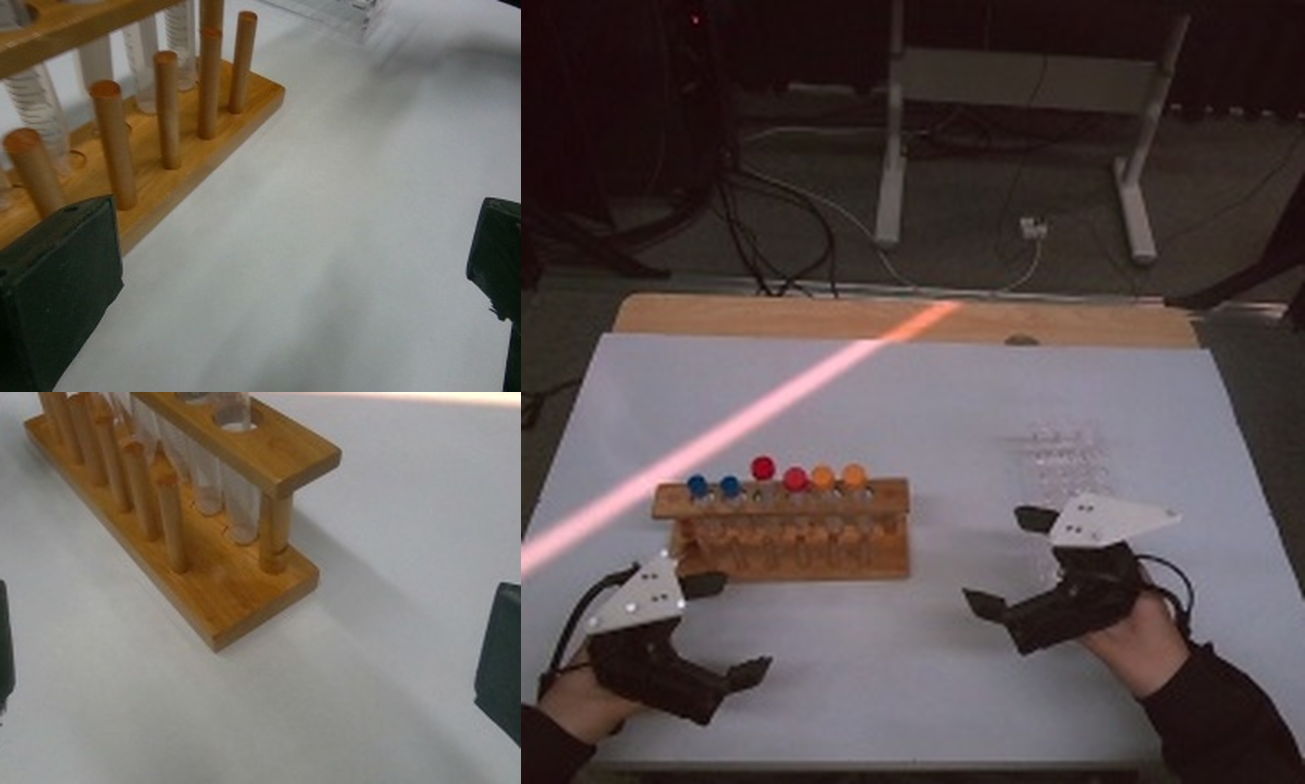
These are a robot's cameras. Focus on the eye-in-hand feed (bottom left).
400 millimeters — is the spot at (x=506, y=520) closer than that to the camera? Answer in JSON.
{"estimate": true}
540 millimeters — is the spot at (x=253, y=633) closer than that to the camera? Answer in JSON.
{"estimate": true}
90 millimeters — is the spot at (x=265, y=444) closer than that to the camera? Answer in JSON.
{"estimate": false}
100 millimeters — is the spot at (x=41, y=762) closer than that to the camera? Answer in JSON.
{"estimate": false}
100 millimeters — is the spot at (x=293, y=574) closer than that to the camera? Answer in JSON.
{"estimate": false}
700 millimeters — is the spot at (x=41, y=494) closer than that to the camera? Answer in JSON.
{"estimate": true}
